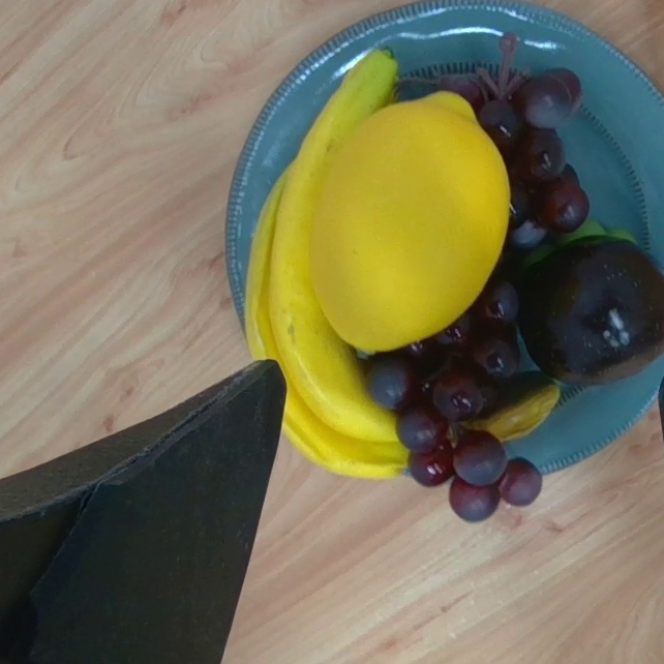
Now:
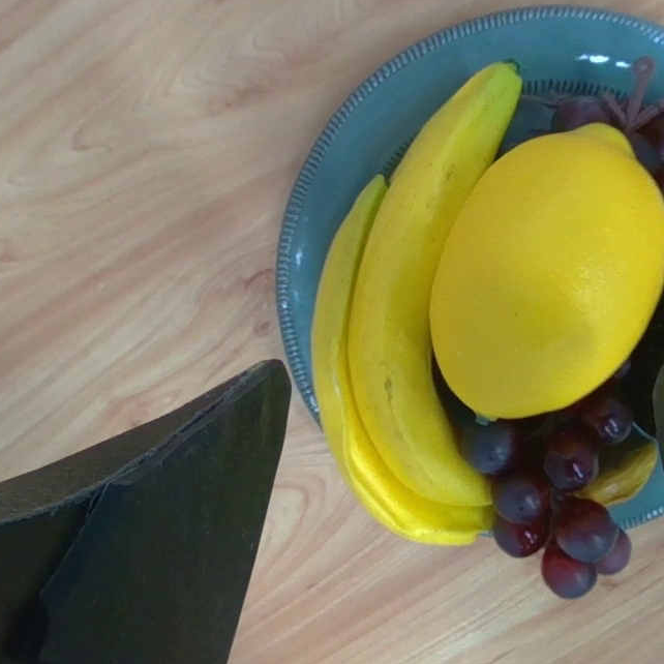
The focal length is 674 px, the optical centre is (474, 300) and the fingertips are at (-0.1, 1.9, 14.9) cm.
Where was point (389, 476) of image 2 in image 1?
[309, 414]
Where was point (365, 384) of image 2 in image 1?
[276, 332]
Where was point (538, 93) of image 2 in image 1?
[431, 76]
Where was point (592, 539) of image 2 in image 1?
[482, 464]
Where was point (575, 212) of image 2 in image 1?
[406, 164]
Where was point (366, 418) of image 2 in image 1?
[283, 362]
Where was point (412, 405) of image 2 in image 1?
[314, 347]
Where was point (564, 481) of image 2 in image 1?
[452, 411]
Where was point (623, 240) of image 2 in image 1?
[455, 188]
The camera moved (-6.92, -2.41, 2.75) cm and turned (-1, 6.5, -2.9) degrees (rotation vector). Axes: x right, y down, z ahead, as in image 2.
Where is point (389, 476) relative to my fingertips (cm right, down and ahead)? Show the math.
In image 1: (309, 414)
Lens distortion: small
Corrected for the turn = (309, 414) rotated by (1, -6.5, 2.9) degrees = (220, 395)
Disparity in x = 220 - 389 = -169 px
Pixels from centre = 220 - 474 = -254 px
Depth = (focal length * move right - pixels from centre * move ahead) / disparity = (674 * (-6.92) - (-254) * 2.75) / (-169) = (-4664.08 - (-698.5)) / (-169) = -3965.58 / (-169) = 23.5 cm
Right of the camera = (x - centre x) * depth / focal length = (389 - 474) * 23.5 / 674 = -3.0 cm
Down from the camera = (y - centre y) * depth / focal length = (476 - 300) * 23.5 / 674 = 6.1 cm
Offset = (right, down, depth) - fingertips = (-3.0, 6.1, 23.5) - (-0.1, 1.9, 14.9) = (-2.9, 4.2, 8.6) cm
Between the fingers? no
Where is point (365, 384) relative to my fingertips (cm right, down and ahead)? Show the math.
In image 1: (276, 332)
Lens distortion: small
Corrected for the turn = (276, 332) rotated by (1, -6.5, 2.9) degrees = (189, 309)
Disparity in x = 189 - 365 = -176 px
Pixels from centre = 189 - 474 = -285 px
Depth = (focal length * move right - pixels from centre * move ahead) / disparity = (674 * (-6.92) - (-285) * 2.75) / (-176) = (-4664.08 - (-783.75)) / (-176) = -3880.33 / (-176) = 22.0 cm
Right of the camera = (x - centre x) * depth / focal length = (365 - 474) * 22.0 / 674 = -3.6 cm
Down from the camera = (y - centre y) * depth / focal length = (384 - 300) * 22.0 / 674 = 2.7 cm
Offset = (right, down, depth) - fingertips = (-3.6, 2.7, 22.0) - (-0.1, 1.9, 14.9) = (-3.5, 0.8, 7.1) cm
Between the fingers? no
